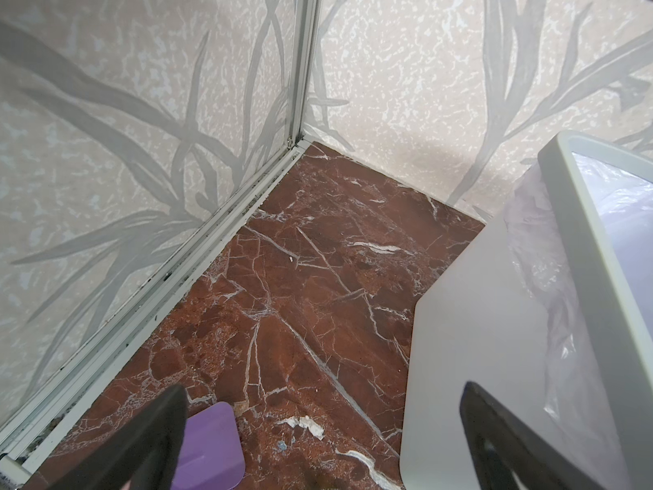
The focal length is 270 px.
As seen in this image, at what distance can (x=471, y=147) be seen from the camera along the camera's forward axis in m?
0.53

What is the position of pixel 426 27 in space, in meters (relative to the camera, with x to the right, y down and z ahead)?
(0.160, -0.324, 0.440)

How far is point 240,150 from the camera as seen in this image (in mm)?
508

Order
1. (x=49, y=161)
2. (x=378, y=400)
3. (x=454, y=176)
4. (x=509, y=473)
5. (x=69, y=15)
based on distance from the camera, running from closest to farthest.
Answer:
(x=509, y=473) < (x=69, y=15) < (x=49, y=161) < (x=378, y=400) < (x=454, y=176)

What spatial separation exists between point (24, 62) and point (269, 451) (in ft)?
1.26

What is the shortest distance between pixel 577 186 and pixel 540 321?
0.09 m

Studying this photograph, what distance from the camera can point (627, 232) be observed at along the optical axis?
267 mm

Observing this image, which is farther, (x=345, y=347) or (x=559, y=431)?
(x=345, y=347)

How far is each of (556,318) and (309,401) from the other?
267 millimetres

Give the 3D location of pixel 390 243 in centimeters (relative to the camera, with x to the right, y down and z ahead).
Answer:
(11.6, -0.3, 50.0)

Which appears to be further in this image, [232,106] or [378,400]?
[232,106]

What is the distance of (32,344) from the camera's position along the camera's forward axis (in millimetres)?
294

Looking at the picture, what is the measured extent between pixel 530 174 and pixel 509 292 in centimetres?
10.3

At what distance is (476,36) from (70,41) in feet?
1.65

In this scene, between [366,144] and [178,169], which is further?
[366,144]

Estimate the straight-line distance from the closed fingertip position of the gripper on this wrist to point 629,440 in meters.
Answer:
0.13

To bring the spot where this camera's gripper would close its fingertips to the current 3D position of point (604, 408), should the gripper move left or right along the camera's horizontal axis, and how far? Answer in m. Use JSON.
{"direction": "right", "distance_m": 0.128}

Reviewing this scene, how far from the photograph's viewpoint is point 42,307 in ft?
0.94

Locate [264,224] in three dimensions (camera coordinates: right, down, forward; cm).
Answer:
(-10.6, -3.3, 46.4)

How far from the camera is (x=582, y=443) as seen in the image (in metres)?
0.13

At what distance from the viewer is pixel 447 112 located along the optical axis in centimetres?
50.7

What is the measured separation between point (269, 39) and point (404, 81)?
0.24 metres

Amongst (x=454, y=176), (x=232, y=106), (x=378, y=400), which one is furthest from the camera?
(x=454, y=176)

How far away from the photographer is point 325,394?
0.34 metres

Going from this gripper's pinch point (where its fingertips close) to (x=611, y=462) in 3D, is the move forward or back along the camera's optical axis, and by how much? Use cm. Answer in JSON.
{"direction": "forward", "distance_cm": 2.3}

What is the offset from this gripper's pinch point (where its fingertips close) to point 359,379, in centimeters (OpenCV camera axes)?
(4.5, 11.4, 26.6)

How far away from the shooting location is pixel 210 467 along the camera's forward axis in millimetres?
272
